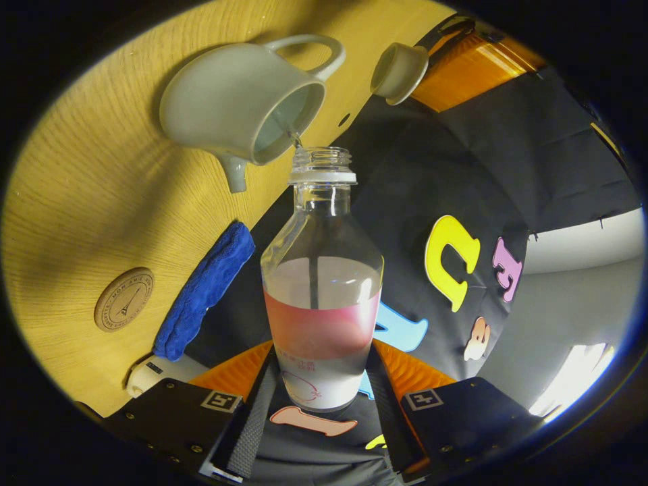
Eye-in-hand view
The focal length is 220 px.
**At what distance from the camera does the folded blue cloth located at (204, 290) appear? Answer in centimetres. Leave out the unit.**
30.3

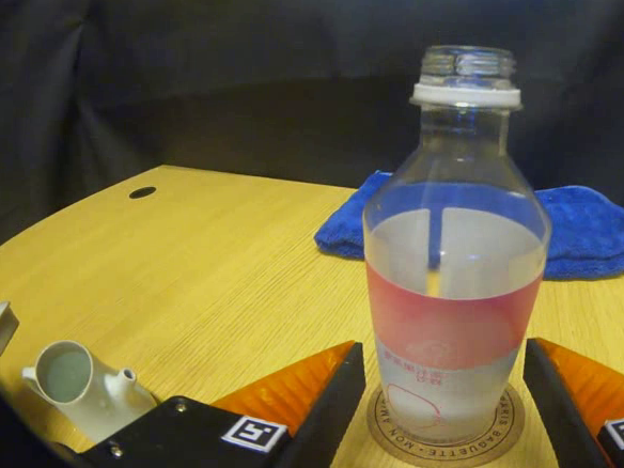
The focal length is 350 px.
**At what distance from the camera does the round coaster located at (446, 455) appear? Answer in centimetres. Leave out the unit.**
11.6

